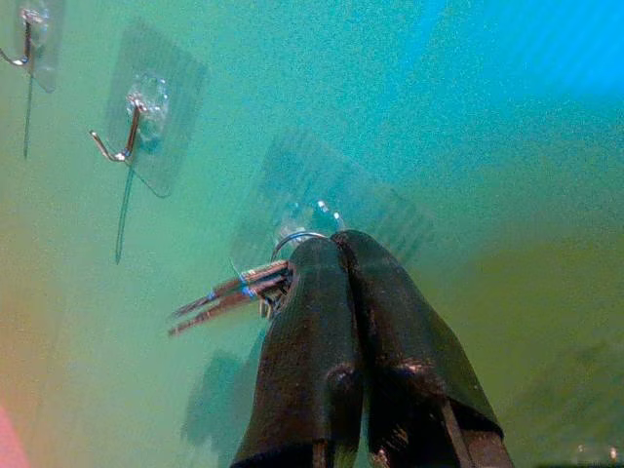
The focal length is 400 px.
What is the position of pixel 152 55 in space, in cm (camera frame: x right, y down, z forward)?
(-6.0, -6.6, 14.9)

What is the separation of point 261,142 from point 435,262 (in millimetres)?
65

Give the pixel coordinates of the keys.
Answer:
[234,291]

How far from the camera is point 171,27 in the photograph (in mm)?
141

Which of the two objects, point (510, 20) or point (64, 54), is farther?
point (64, 54)

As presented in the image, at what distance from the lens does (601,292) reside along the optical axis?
0.08 metres

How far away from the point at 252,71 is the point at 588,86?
89 mm

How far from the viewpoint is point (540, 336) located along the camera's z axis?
8.9cm

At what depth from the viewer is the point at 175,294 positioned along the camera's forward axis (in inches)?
6.38

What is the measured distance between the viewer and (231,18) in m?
0.12

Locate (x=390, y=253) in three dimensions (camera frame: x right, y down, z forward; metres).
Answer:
(0.020, 0.006, 0.101)

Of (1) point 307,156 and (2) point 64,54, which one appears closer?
(1) point 307,156

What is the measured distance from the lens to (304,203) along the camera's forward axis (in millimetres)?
119

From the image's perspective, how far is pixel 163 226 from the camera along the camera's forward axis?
161 mm

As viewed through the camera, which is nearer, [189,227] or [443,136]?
[443,136]

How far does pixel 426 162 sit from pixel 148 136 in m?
0.11

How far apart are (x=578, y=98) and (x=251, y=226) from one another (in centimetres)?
9.5

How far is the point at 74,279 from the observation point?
0.707 feet
